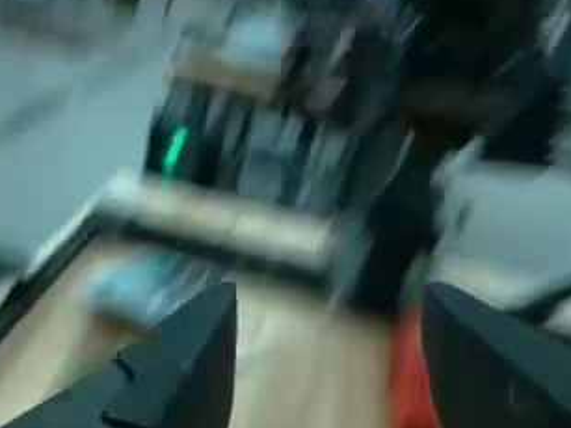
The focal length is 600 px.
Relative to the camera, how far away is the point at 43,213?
2542 mm

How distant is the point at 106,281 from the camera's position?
0.628 meters

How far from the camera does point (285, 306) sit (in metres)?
0.718

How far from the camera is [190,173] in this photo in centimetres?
204.9

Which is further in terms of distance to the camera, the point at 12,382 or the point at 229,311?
the point at 12,382

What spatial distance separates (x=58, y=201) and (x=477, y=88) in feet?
8.417

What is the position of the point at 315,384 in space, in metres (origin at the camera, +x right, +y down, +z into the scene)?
(0.030, 0.171, 0.608)

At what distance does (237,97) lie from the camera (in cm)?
175.2

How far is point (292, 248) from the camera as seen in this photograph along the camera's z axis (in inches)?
32.49

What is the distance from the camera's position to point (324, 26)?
5.527 feet

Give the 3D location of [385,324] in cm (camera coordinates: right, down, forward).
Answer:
(12.1, 13.3, 72.7)

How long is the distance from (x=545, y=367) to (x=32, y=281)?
0.627m

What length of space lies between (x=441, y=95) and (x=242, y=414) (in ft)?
1.136

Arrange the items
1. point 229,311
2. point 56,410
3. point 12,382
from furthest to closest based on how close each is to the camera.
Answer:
point 12,382, point 229,311, point 56,410

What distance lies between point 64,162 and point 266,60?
1520 millimetres

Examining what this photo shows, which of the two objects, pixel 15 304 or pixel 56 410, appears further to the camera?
pixel 15 304

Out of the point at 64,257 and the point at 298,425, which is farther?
the point at 64,257

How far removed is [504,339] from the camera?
8.0 cm

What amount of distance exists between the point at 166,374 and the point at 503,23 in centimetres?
31.7

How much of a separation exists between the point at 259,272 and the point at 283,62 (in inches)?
50.71

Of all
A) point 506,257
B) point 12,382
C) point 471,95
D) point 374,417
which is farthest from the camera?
point 506,257

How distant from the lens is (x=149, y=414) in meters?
0.061

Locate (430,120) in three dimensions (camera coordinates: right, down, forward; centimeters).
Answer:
(8.6, -5.6, 35.8)
